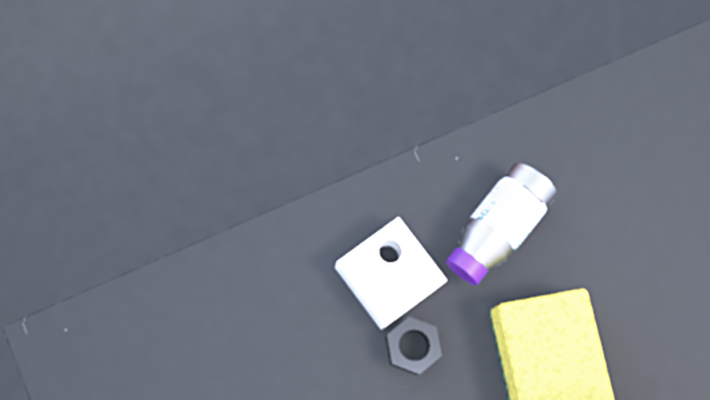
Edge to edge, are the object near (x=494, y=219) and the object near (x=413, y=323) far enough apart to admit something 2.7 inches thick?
No.

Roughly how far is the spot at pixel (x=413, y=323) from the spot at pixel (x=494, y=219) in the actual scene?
4.0 inches.

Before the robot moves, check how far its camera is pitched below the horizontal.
77°.

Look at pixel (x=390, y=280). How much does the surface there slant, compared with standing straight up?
90°.

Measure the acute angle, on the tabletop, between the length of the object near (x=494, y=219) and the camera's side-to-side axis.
51°.

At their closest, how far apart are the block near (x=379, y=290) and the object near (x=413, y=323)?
0.2 inches.

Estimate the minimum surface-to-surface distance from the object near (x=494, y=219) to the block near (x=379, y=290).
0.4 inches.

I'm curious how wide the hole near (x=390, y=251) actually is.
0.8 inches.

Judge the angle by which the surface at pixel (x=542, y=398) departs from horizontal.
0°.

